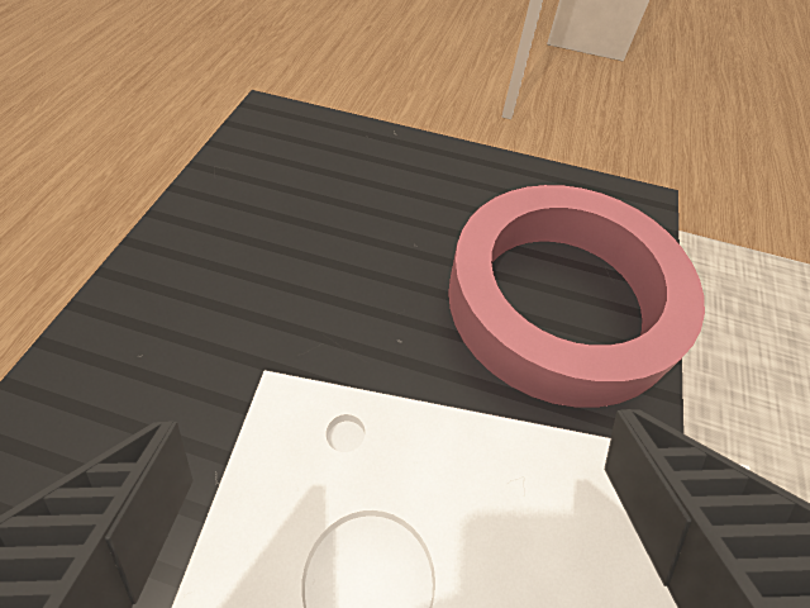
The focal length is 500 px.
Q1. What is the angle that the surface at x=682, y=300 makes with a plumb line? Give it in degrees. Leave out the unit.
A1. 90

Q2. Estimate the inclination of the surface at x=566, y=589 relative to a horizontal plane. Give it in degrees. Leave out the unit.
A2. 0

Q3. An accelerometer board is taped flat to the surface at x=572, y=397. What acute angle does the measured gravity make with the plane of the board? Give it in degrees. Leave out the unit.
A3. 0

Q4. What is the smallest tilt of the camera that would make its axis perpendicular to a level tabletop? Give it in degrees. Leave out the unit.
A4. 35

